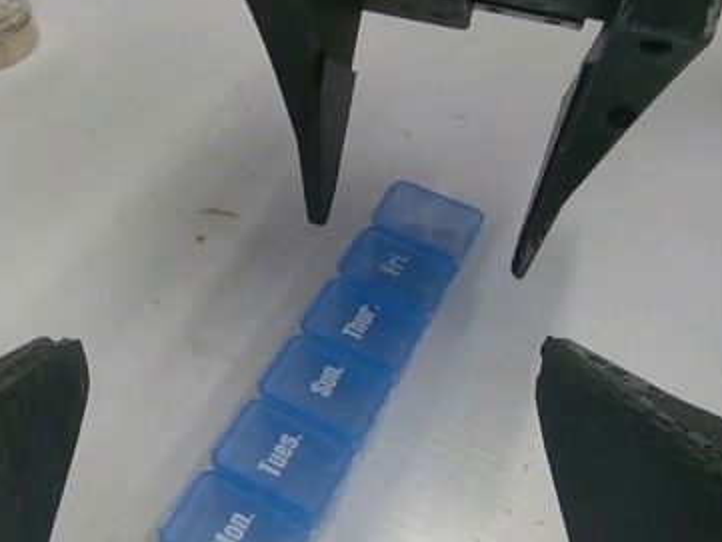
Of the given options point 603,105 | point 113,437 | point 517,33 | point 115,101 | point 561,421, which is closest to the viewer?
point 561,421

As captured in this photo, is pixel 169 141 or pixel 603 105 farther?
pixel 169 141

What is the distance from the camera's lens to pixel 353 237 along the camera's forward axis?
327mm

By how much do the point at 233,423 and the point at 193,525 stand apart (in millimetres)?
34

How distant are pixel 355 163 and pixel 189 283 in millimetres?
97

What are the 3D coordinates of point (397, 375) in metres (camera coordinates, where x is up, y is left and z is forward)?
(-0.035, -0.012, 0.264)

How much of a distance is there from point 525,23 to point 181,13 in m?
0.19

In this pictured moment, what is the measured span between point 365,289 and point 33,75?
0.722ft

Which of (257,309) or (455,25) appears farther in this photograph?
(257,309)

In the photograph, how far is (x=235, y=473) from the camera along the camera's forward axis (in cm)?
23.6

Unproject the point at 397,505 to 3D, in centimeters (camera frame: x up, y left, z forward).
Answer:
(-7.6, -1.1, 25.6)

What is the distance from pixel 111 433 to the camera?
264mm

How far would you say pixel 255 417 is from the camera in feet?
0.82

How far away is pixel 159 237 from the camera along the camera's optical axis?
320 millimetres

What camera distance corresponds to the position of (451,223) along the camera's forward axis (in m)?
0.31

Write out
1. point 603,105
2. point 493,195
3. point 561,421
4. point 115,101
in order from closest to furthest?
1. point 561,421
2. point 603,105
3. point 493,195
4. point 115,101

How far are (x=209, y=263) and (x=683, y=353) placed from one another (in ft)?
0.61

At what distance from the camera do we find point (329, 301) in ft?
0.92

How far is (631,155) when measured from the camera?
37.1 cm

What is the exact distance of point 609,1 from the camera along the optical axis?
0.20 metres

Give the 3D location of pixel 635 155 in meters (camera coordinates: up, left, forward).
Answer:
(0.054, -0.126, 0.371)

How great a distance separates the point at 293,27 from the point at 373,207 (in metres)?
0.12

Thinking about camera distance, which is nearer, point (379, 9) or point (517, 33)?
point (379, 9)
